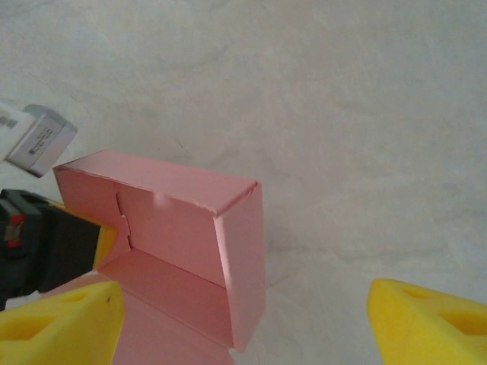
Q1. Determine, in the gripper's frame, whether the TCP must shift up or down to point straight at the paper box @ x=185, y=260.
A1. Down.

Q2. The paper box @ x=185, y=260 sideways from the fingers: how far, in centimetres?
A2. Left by 4.7 centimetres.

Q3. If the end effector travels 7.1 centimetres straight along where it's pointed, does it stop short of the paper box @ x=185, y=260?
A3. Yep.

